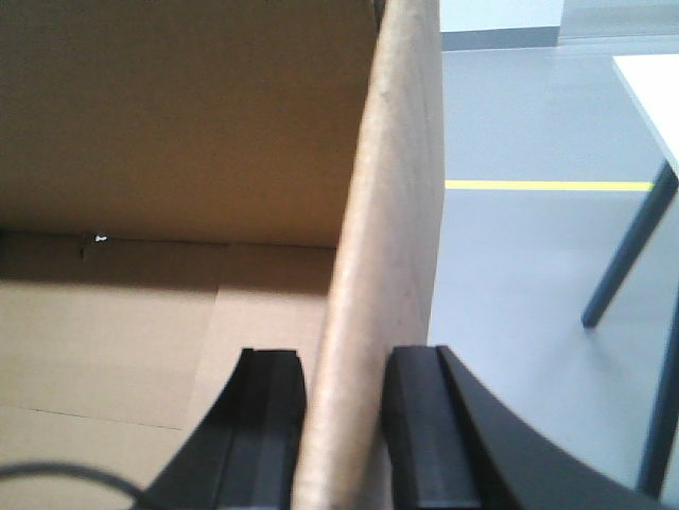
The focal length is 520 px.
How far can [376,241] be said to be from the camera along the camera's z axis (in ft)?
0.361

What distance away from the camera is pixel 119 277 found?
0.378 m

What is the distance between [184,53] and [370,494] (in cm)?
16.8

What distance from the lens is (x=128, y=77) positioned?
208 mm

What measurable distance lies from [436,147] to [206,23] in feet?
0.322

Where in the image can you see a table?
[649,74]

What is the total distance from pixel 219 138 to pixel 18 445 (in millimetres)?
252

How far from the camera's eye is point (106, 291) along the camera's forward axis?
1.213 ft

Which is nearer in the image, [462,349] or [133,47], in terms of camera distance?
[133,47]

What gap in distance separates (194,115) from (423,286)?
0.372ft

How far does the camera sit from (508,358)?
129.1cm

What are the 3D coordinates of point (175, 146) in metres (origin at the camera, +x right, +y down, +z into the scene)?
(-0.079, -0.043, 0.257)

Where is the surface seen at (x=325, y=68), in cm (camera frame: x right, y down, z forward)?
(-0.5, -6.1, 19.4)

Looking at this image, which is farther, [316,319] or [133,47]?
[316,319]

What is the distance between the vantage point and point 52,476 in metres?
0.342

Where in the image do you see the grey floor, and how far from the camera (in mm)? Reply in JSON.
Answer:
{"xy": [520, 320], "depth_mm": 1370}

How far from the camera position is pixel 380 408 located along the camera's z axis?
4.03 inches

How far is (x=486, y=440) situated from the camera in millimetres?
76

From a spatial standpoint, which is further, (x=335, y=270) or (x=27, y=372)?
(x=27, y=372)
